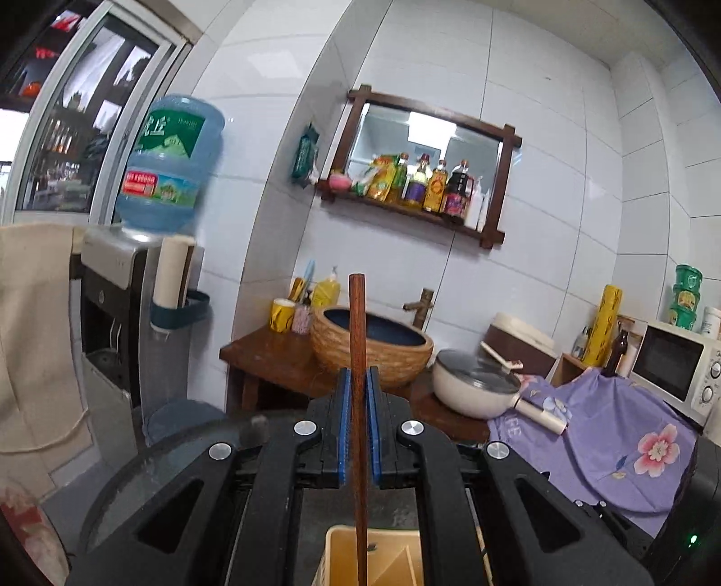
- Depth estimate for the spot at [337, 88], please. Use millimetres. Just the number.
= 853
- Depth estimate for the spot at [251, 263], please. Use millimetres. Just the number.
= 778
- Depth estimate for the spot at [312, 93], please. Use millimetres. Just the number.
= 706
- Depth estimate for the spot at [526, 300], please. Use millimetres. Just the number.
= 1032
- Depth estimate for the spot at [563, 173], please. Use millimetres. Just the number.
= 919
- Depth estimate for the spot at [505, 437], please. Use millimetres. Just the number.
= 639
